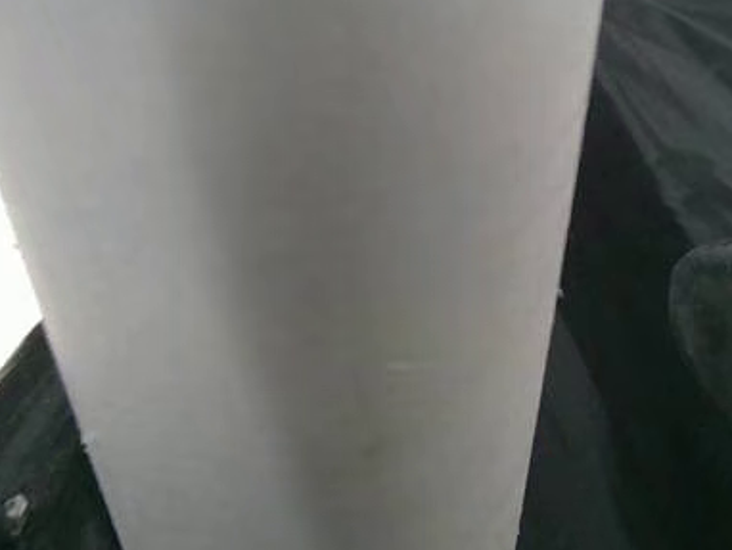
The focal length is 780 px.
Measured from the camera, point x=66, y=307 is six centimetres away.
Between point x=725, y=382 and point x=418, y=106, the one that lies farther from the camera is point x=725, y=382.
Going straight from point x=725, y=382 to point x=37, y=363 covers seven centimetres.
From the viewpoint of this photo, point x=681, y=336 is nine centimetres away.
